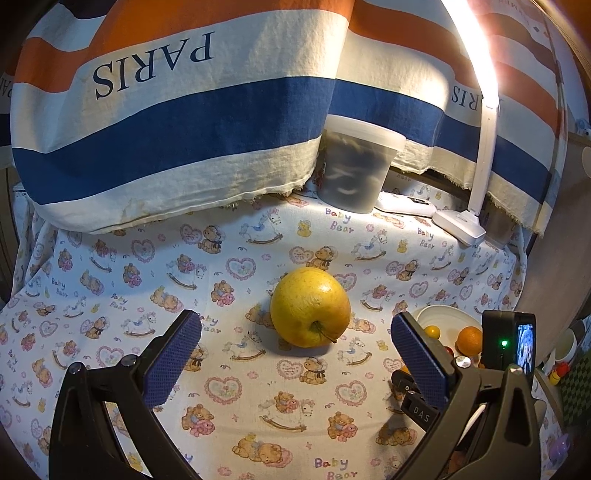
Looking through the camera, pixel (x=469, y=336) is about 239 millimeters away.
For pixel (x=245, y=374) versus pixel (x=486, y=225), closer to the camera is pixel (x=245, y=374).
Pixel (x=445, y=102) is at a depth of 228 millimeters.
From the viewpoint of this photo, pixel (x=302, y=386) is 201 millimeters away.
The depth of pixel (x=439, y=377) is 58 millimeters.
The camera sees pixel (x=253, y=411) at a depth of 166 millimeters.
